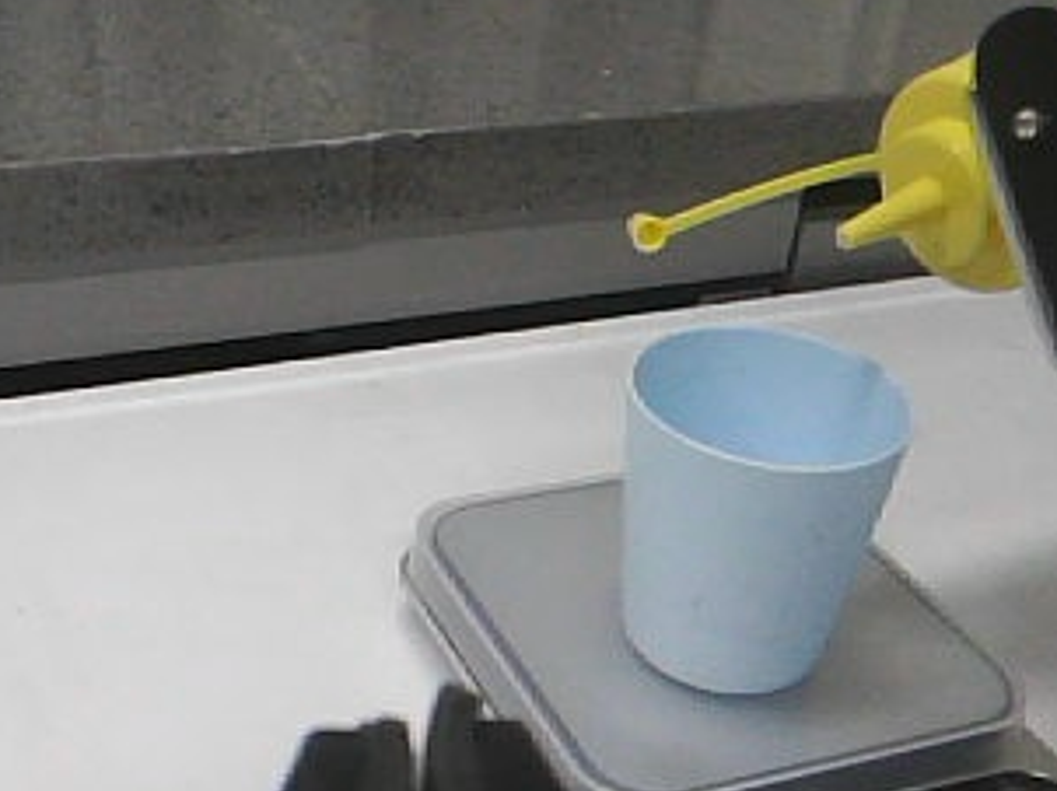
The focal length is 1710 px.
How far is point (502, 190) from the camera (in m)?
0.677
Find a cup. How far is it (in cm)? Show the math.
Location: (764, 432)
Edge pixels: (759, 692), (769, 332)
Size in pixels = √((769 − 759)² + (692 − 332)²) = 360 px
Real size ≈ 10.1 cm
Depth = focal length × real size ÷ size in pixels = 1710 × 10.1 ÷ 360 = 48.0 cm
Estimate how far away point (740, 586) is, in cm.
45.1
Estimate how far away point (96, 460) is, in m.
0.621
